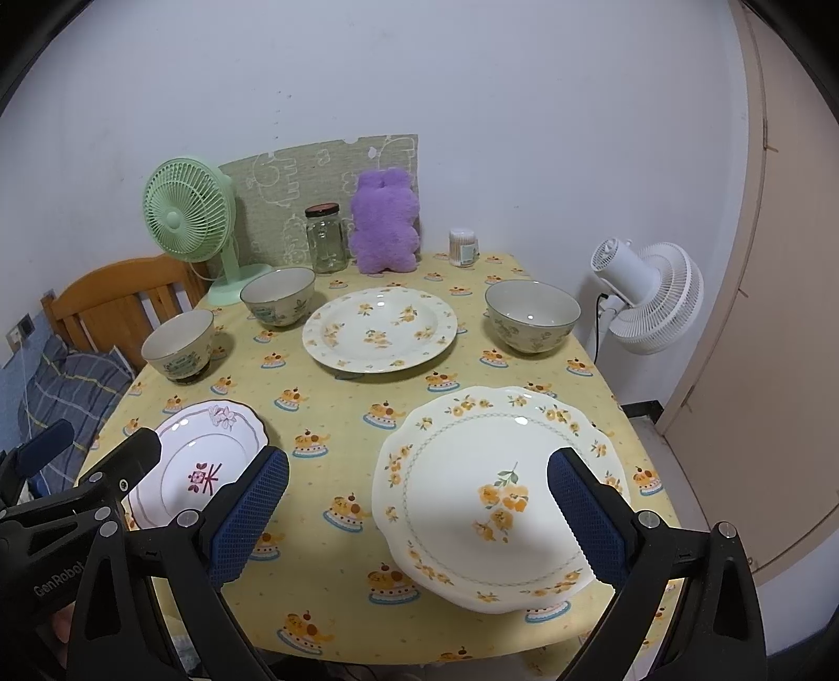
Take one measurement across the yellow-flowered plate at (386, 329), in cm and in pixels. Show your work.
True size: about 20.2 cm
Edges: (302, 338), (457, 322)
Size in pixels = sqrt((457 - 302)^2 + (338 - 322)^2) = 156 px
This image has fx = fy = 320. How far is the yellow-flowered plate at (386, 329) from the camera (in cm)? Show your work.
Distance from the camera = focal length * true size / size in pixels = 320 * 20.2 / 156 = 41.4 cm
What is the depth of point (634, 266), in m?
0.549
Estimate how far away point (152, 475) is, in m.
0.242
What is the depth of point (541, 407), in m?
0.299
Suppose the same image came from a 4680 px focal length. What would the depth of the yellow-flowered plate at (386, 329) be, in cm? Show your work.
Distance from the camera = focal length * true size / size in pixels = 4680 * 20.2 / 156 = 606.0 cm
